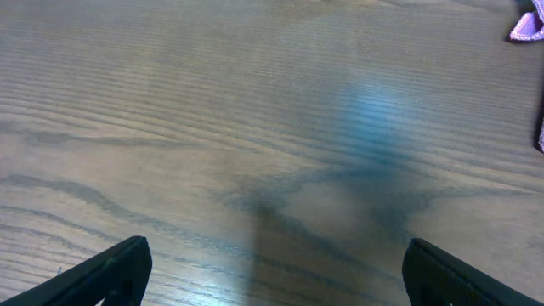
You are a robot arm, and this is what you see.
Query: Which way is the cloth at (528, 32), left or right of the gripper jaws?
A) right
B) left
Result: A) right
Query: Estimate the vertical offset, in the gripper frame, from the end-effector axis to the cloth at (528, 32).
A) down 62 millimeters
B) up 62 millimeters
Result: B) up 62 millimeters
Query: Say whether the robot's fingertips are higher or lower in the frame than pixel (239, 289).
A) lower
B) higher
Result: B) higher
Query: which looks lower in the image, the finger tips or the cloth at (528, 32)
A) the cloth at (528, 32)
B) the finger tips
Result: B) the finger tips
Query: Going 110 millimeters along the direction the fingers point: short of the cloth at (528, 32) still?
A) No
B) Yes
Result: B) Yes
